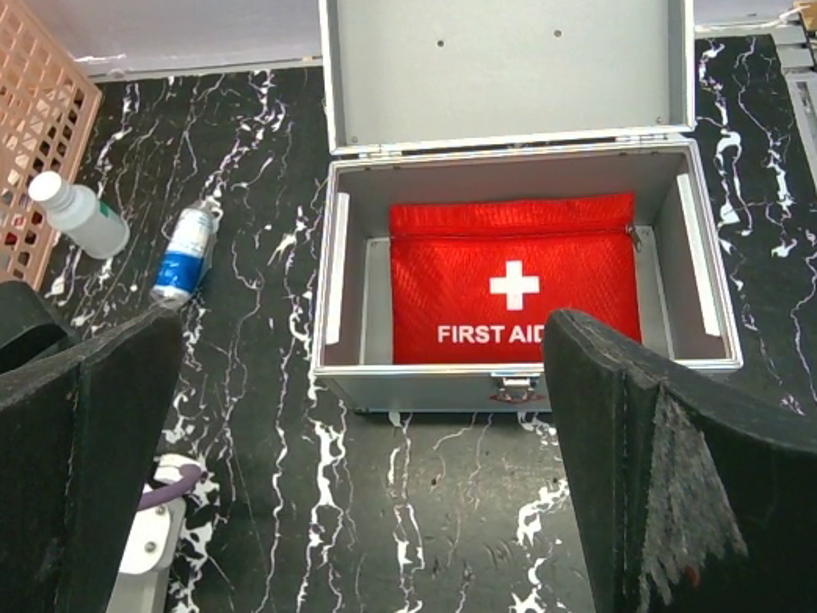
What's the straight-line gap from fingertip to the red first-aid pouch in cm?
32.8 cm
